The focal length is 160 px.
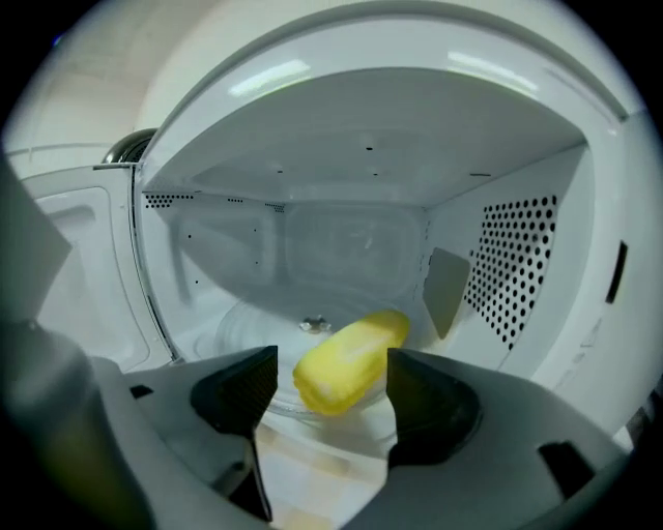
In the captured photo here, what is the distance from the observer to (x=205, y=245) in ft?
0.603

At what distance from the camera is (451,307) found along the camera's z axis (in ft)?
0.331

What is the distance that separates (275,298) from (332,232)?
0.159 meters

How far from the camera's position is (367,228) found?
265 millimetres

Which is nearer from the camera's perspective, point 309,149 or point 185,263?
point 309,149

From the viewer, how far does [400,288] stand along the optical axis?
260 mm

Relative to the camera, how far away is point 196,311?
170 millimetres

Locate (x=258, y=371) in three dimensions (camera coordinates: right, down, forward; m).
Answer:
(-0.036, 0.051, 0.065)

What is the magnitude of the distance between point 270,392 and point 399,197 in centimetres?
25.0

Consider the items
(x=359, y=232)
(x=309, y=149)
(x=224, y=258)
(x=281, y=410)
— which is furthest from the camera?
(x=359, y=232)

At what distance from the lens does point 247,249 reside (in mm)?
264

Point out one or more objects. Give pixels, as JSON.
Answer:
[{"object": "glass turntable", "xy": [249, 322]}, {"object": "yellow corn", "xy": [349, 360]}]

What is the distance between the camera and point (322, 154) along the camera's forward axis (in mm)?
124

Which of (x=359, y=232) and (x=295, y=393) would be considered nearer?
(x=295, y=393)

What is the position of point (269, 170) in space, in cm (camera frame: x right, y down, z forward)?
(-7.0, -11.1, 15.3)

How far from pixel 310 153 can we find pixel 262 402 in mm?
186

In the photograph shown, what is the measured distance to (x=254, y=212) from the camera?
255 mm

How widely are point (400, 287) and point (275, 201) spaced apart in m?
0.276
